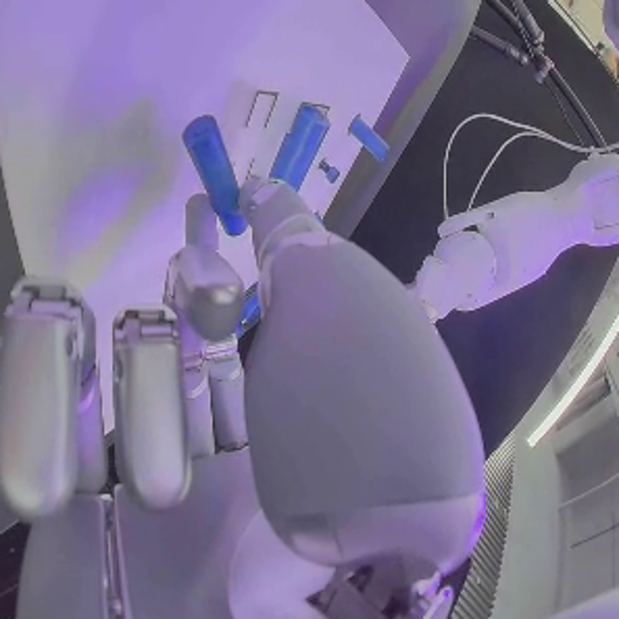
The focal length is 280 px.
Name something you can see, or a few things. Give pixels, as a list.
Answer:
- blue rod (211, 169)

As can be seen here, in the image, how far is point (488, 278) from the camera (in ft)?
1.17

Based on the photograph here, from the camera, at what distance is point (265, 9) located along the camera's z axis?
0.337ft

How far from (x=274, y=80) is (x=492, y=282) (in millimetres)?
366

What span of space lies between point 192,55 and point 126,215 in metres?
0.07

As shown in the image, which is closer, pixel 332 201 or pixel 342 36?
pixel 342 36

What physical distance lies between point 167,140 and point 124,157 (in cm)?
2.3

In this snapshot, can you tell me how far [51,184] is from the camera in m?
0.07

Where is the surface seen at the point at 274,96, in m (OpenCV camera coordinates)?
(-0.017, -0.093, 0.136)

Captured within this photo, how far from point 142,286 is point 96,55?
0.13 m

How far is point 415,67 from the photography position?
34.2 centimetres

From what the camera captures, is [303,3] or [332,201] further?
[332,201]

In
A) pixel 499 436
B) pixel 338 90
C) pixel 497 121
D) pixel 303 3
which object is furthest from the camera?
pixel 499 436

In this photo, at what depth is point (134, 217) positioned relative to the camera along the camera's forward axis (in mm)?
122

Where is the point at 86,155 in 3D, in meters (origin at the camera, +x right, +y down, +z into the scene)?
(-0.085, -0.048, 0.079)

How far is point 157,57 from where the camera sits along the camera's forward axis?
7.9 centimetres

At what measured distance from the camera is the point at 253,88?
13.2 cm

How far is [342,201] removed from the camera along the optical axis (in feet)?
1.59
